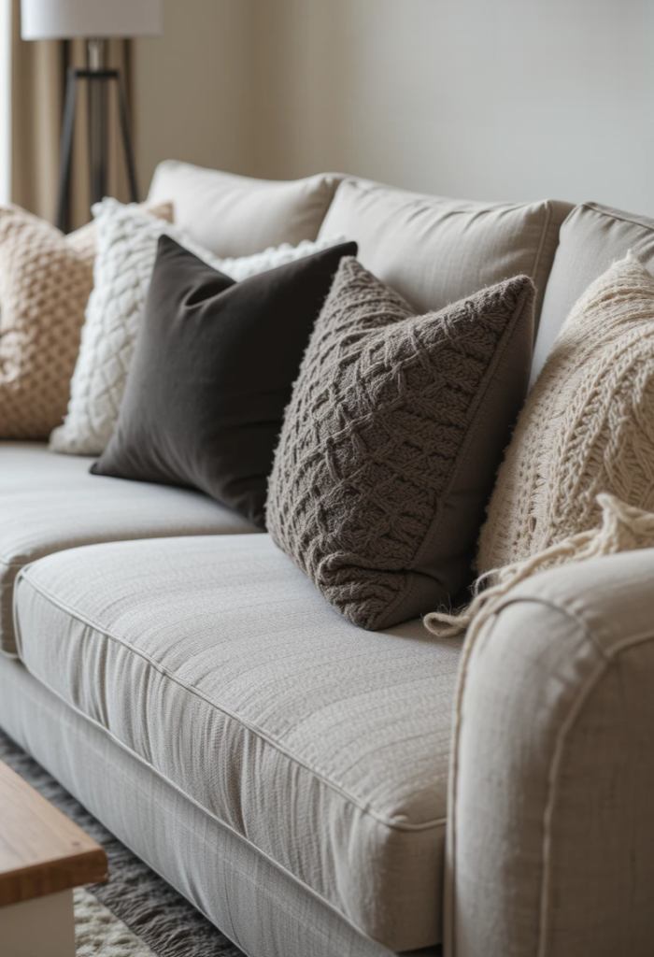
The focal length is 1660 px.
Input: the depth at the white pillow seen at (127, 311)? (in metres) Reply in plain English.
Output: About 3.20 meters from the camera.
